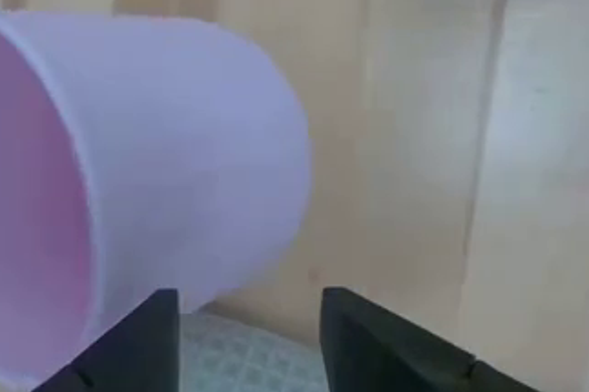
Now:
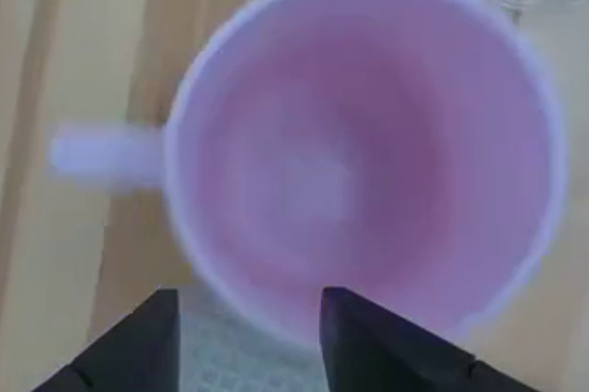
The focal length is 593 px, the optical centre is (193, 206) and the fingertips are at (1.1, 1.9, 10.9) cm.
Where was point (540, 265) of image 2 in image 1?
[546, 263]
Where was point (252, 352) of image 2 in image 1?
[248, 357]
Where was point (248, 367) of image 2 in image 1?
[245, 372]
